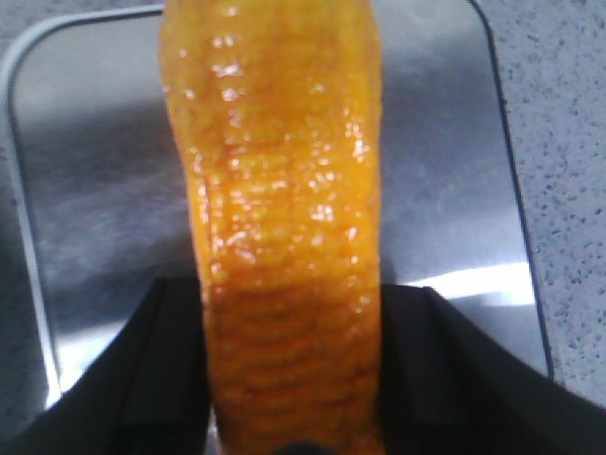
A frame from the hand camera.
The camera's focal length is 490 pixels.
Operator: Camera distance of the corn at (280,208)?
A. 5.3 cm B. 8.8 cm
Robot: B.
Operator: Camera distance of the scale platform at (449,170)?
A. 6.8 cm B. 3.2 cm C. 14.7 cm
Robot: C.
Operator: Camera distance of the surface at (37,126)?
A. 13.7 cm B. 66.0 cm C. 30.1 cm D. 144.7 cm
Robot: A.
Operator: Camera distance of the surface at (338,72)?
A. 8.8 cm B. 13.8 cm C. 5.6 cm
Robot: A.
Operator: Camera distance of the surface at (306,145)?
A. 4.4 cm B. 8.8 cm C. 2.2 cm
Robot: B.
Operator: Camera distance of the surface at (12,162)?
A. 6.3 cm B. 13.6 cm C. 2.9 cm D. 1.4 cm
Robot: B.
